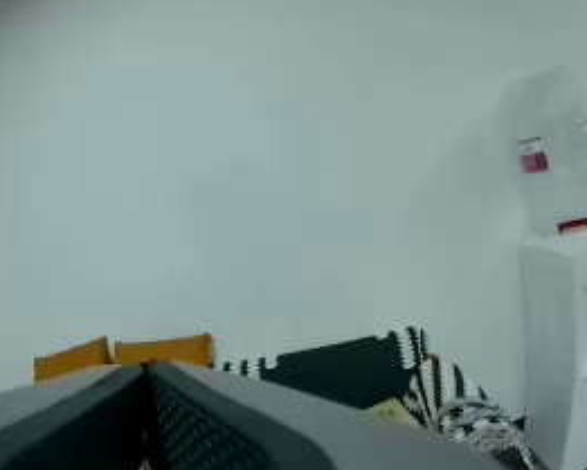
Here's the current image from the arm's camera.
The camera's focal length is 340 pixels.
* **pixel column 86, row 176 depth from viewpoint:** 143 cm
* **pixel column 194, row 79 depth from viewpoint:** 142 cm
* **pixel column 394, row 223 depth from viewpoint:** 151 cm
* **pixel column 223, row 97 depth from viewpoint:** 144 cm
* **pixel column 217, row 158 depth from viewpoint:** 146 cm
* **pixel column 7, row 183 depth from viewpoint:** 141 cm
